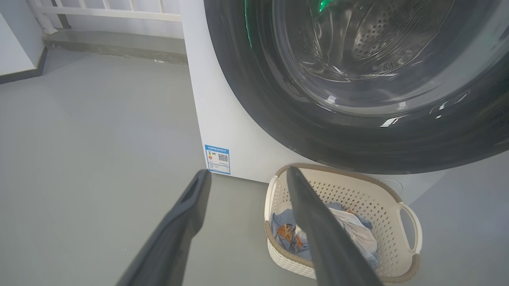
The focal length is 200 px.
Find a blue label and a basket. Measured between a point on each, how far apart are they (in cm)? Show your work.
Blue label: pixel (217, 158), depth ≈ 53.2 cm
Basket: pixel (398, 203), depth ≈ 39.9 cm
Offset in the image plane ≈ 40.8 cm
Depth offset = 53.2 − 39.9 = 13.3 cm
Straight-line distance = √(offset in the image plane² + depth offset²) = √(40.8² + 13.3²) = 42.9 cm
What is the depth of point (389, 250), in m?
0.39
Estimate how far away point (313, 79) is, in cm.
35.3
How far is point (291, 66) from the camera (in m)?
0.33
